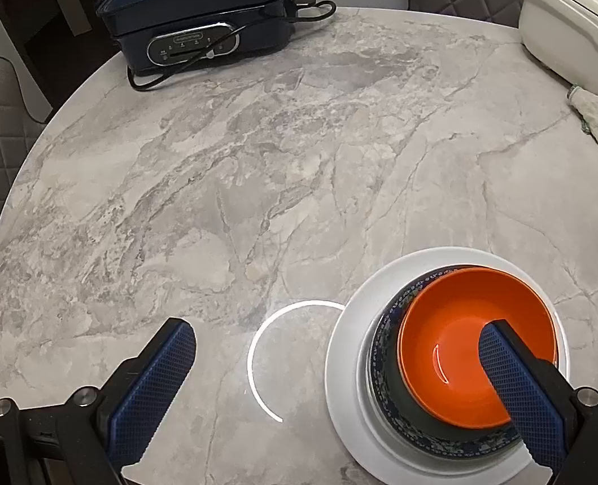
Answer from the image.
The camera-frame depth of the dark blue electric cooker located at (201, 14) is 420 mm.
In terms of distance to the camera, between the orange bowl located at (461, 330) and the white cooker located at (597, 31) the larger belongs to the white cooker.
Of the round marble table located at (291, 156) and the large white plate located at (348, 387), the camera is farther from the round marble table.
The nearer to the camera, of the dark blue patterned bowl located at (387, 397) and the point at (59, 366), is the dark blue patterned bowl located at (387, 397).
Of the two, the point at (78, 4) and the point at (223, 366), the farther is the point at (78, 4).
